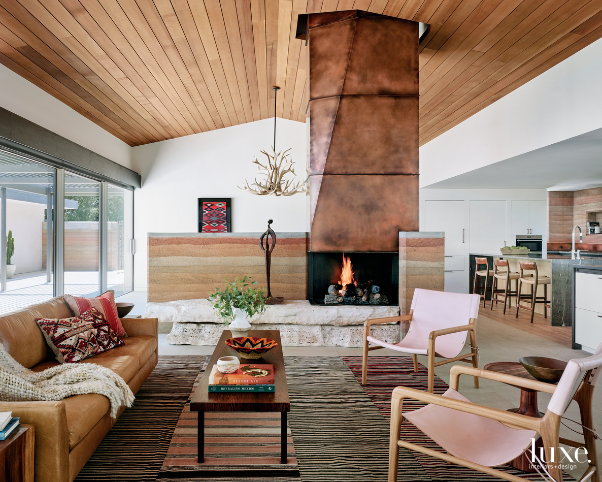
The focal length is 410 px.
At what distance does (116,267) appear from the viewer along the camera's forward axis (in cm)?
737

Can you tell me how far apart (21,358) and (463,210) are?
7738mm

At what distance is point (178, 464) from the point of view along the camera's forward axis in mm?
2029

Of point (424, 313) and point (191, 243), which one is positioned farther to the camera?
point (191, 243)

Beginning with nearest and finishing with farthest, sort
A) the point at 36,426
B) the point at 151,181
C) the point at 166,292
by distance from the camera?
the point at 36,426 → the point at 166,292 → the point at 151,181

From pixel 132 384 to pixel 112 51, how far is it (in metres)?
3.32

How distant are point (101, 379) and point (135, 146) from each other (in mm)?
6710

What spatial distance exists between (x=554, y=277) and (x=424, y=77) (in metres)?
3.04

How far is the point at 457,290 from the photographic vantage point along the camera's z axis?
26.6 feet

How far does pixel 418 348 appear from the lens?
3.01 m

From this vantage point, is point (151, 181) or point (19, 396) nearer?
point (19, 396)

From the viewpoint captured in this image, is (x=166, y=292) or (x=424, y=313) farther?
(x=166, y=292)

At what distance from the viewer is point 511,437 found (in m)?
1.67

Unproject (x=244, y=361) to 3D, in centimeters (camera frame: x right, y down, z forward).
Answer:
(-35, 75, 254)

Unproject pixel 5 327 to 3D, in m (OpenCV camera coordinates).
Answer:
(-1.60, 0.47, 2.22)

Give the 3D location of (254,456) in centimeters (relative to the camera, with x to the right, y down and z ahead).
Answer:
(-24, 111, 211)

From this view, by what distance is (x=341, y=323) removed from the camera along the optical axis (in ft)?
14.0

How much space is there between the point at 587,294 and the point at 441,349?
2.10 metres

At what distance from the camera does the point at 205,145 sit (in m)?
7.93

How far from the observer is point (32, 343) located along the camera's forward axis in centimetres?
239

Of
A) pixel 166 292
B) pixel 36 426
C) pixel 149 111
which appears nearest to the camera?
pixel 36 426

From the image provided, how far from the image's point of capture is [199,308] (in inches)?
170

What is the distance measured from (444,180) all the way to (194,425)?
19.6 feet
